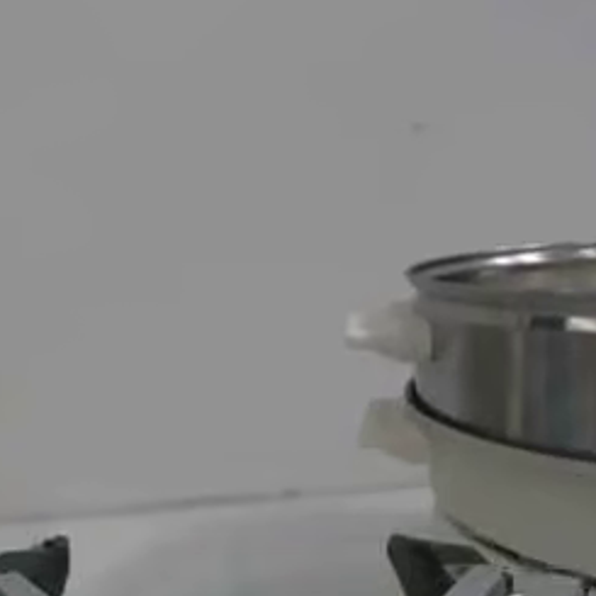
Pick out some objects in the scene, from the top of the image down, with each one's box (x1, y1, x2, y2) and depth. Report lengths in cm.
1. white plastic handle: [345, 302, 433, 365], 42.2 cm
2. white plastic handle: [360, 399, 431, 465], 45.5 cm

